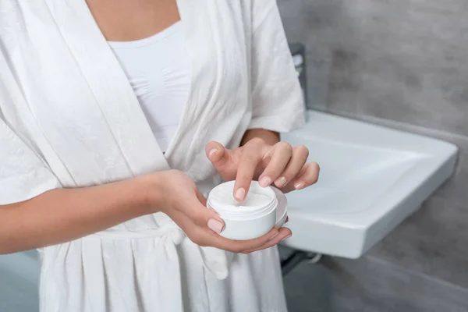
- depth from camera for the white ceramic sink at pixel 362,182
I need it in cm.
= 125.0
- Which is closer to the camera if you compare the spot at pixel 379,51 and the spot at pixel 110,209?
= spot at pixel 110,209
- How far does the cream jar at pixel 249,210 lie from the point of view of this shot, in cm?
= 74.7
- Does the spot at pixel 448,180 appear closer to the camera than the spot at pixel 12,8 in this picture?
= No
- Quick check: how far is the spot at pixel 448,180 from the cream jar at pixel 249,210, in cm?
= 62.6
